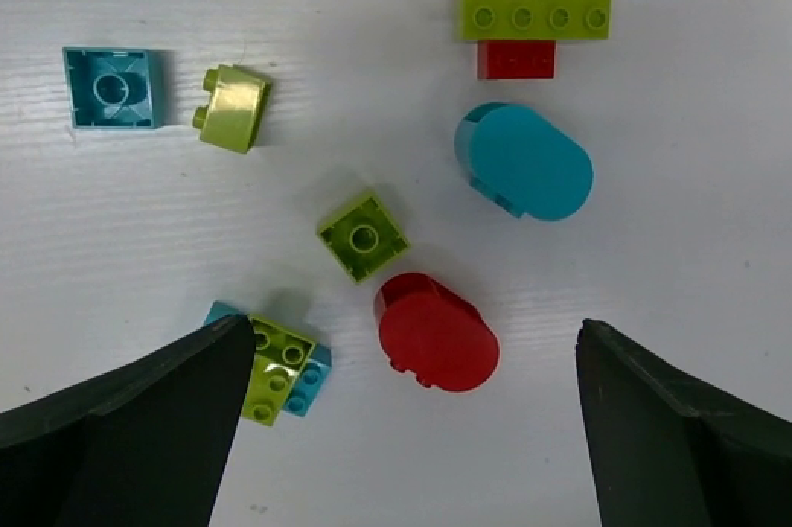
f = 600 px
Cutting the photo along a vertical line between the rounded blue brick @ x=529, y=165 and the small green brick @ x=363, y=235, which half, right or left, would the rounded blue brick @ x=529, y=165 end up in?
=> right
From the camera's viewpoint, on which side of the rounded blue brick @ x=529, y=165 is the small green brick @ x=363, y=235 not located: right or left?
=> right
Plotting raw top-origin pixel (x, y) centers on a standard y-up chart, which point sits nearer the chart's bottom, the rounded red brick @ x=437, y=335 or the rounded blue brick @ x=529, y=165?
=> the rounded blue brick
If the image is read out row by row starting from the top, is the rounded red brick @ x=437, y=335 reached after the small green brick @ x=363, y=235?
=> yes
